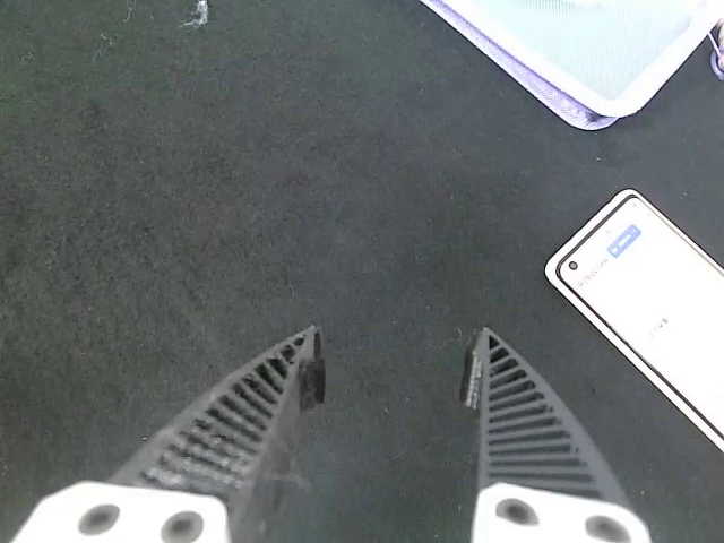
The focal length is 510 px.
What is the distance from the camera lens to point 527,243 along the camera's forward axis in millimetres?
270

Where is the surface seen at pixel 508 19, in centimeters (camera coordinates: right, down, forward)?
(8.6, -13.8, 29.2)

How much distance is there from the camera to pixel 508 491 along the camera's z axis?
3.03 inches

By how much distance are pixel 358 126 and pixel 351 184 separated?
3.5cm

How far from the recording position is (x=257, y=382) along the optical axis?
0.355 feet

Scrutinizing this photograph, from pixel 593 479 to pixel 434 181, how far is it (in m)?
0.21

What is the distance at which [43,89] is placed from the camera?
0.29m

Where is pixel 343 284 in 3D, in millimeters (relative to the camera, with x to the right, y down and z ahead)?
(-6, 11, 266)

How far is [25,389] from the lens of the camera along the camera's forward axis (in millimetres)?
252

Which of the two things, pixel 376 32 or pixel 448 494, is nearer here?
pixel 448 494

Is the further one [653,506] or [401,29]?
[401,29]

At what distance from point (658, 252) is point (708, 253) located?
0.03 metres

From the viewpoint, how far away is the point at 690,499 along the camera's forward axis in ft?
0.79

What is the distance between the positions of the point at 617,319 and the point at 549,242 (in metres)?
0.05

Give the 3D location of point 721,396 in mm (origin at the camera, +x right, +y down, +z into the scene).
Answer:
(178, 65, 250)

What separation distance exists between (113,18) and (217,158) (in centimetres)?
10.8

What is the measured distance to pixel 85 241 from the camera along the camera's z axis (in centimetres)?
26.9

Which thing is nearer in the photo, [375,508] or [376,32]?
[375,508]

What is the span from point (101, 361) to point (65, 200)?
0.291 feet

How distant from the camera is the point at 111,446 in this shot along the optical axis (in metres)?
0.25

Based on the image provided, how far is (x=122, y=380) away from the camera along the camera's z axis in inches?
9.99
